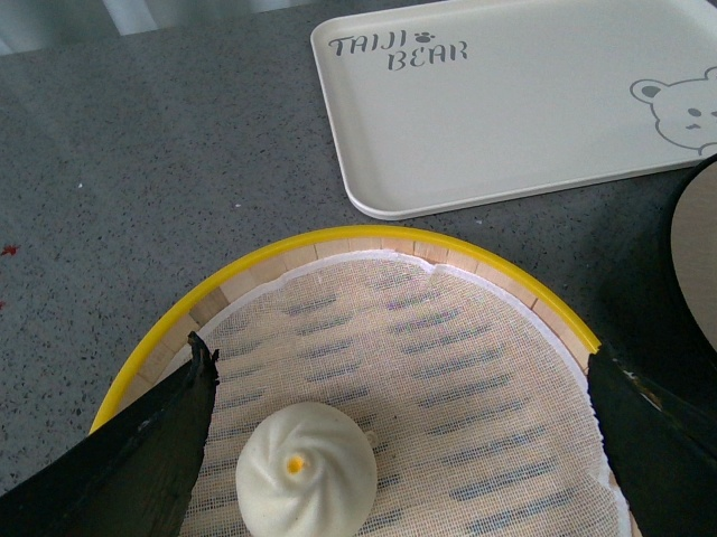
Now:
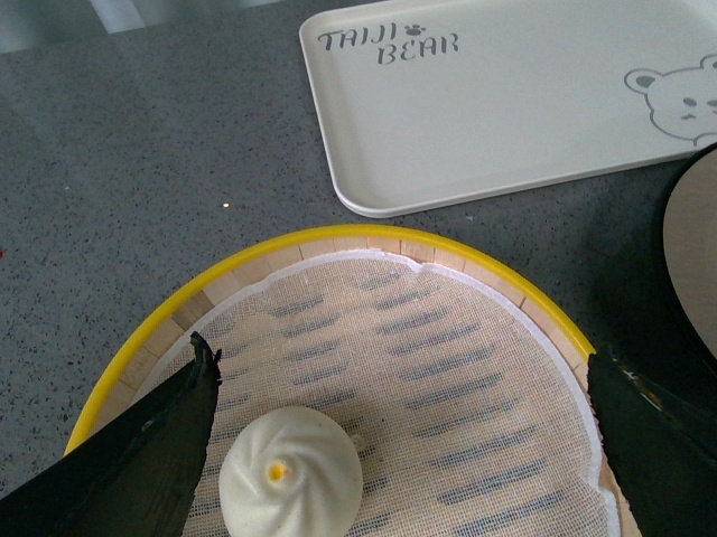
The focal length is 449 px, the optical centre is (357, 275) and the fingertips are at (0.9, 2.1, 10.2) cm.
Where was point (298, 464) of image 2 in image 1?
[316, 457]
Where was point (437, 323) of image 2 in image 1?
[449, 324]
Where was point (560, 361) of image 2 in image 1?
[571, 362]
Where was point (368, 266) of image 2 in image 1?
[381, 267]
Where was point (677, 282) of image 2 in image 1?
[684, 286]
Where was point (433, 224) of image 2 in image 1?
[442, 227]
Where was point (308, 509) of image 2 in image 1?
[325, 502]
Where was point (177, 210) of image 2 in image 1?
[189, 210]
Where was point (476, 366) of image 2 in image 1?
[487, 366]
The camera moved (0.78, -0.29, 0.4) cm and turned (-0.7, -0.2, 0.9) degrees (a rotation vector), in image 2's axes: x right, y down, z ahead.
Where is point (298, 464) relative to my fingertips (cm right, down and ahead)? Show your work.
In image 1: (316, 457)
Lens distortion: small
With the camera's turn undone = (316, 457) rotated by (0.7, 0.2, -0.9) degrees = (321, 451)
Parallax in x = 321 - 298 = 23 px
Pixels from centre = 321 - 357 = -36 px
Depth = (focal length * move right - pixels from centre * move ahead) / parallax = (449 * 0.78 - (-36) * 0.4) / 23 = (350.22 - (-14.4)) / 23 = 364.62 / 23 = 15.9 cm
Right of the camera = (x - centre x) * depth / focal length = (298 - 357) * 15.9 / 449 = -2.1 cm
Down from the camera = (y - centre y) * depth / focal length = (464 - 275) * 15.9 / 449 = 6.7 cm
Offset = (right, down, depth) - fingertips = (-2.1, 6.7, 15.9) - (0.9, 2.1, 10.2) = (-3.0, 4.6, 5.7) cm
Between the fingers? no
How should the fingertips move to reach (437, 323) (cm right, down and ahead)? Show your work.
In image 1: (449, 324)
Lens distortion: small
With the camera's turn undone = (449, 324) rotated by (0.7, 0.2, -0.9) degrees = (451, 317)
Parallax in x = 451 - 437 = 14 px
Pixels from centre = 451 - 357 = 94 px
Depth = (focal length * move right - pixels from centre * move ahead) / parallax = (449 * 0.78 - 94 * 0.4) / 14 = (350.22 - 37.6) / 14 = 312.62 / 14 = 22.3 cm
Right of the camera = (x - centre x) * depth / focal length = (437 - 357) * 22.3 / 449 = 4.0 cm
Down from the camera = (y - centre y) * depth / focal length = (323 - 275) * 22.3 / 449 = 2.4 cm
Offset = (right, down, depth) - fingertips = (4.0, 2.4, 22.3) - (0.9, 2.1, 10.2) = (3.1, 0.3, 12.1) cm
Between the fingers? no
